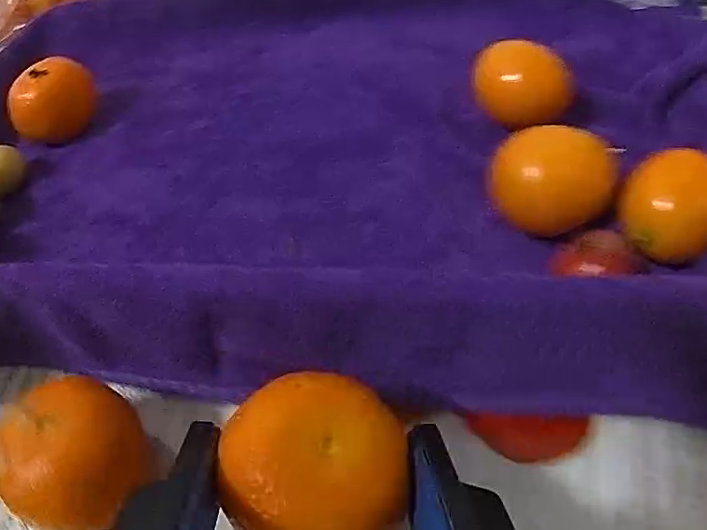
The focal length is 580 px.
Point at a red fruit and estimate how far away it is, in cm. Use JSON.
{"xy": [596, 251], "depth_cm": 13.1}
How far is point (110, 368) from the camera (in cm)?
15.5
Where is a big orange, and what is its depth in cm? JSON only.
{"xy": [314, 468], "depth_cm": 10.1}
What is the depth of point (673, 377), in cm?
11.3
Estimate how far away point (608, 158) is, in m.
0.15
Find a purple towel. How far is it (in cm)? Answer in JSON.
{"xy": [302, 107], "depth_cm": 22.3}
